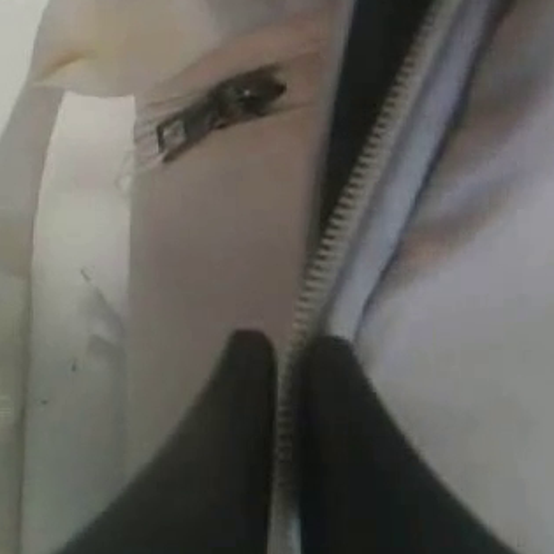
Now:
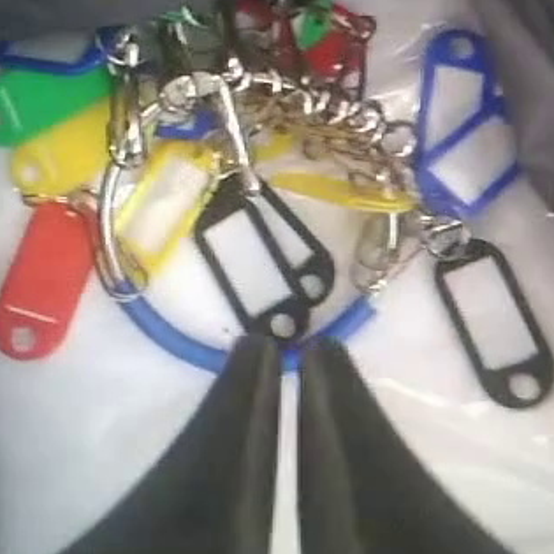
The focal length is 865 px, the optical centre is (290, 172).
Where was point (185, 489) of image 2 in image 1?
on the gripper
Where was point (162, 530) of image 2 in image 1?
on the gripper
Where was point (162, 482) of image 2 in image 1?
on the gripper
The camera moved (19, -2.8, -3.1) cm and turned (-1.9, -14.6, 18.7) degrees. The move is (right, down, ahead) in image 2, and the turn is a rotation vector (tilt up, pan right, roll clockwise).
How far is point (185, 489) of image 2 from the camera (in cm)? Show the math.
In image 1: it moves with the camera, so can't triangulate
Estimated depth ≈ 7.8 cm
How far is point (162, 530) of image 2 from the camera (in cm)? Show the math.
In image 1: it moves with the camera, so can't triangulate
Estimated depth ≈ 7.2 cm
